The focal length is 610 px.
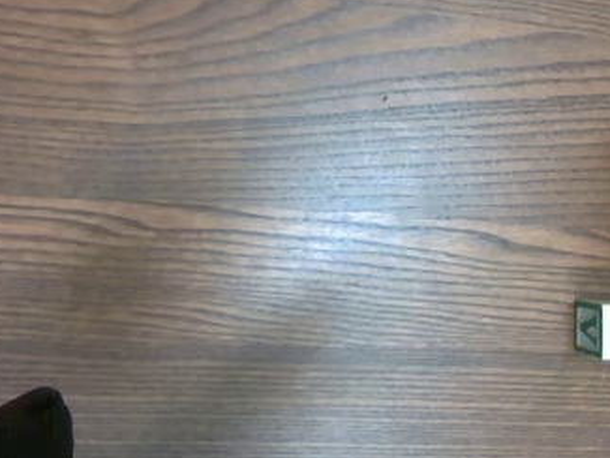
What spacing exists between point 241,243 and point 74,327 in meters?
0.091

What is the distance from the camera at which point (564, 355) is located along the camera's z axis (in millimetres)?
343

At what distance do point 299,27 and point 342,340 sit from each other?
173mm

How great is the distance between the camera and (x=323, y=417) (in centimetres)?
33.0

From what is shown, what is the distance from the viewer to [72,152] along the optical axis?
12.73 inches

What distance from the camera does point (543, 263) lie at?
344mm

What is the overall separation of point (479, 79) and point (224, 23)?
0.483 ft

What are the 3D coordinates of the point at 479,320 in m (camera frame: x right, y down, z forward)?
(0.100, 0.052, 0.339)

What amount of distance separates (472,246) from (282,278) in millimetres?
108

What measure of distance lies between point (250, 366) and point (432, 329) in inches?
3.97

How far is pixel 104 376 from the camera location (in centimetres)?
32.1

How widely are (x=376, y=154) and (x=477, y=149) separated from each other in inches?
2.37

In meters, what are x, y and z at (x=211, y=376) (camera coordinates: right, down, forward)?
(-0.047, 0.076, 0.326)

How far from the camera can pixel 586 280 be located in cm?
34.6

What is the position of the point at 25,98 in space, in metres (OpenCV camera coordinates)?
(-0.139, -0.066, 0.322)

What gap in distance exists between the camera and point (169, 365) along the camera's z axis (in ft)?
1.063

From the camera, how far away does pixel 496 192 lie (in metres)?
0.343

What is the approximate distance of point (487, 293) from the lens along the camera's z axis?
34.0 cm
